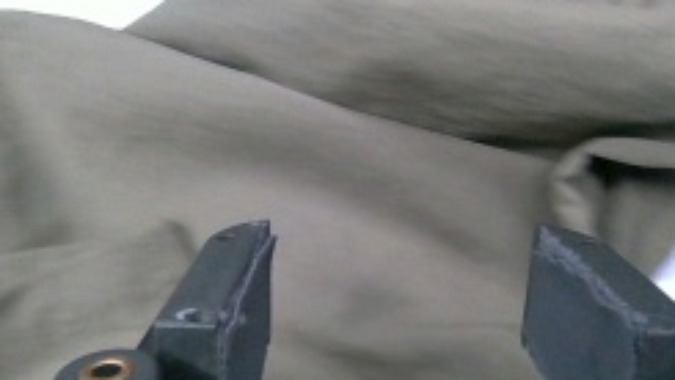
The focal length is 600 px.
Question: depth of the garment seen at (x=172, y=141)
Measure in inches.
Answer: Roughly 7.4 in

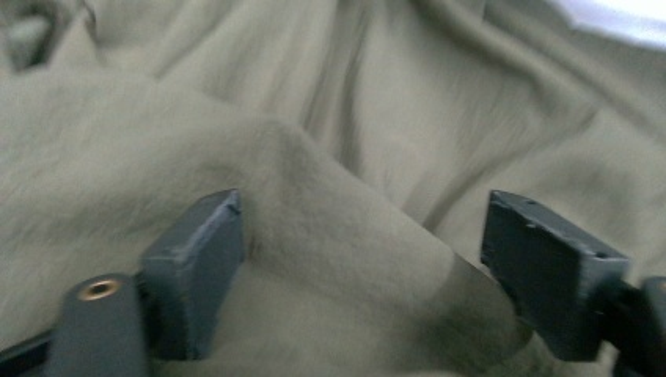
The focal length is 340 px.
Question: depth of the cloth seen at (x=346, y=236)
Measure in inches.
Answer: Roughly 4.2 in

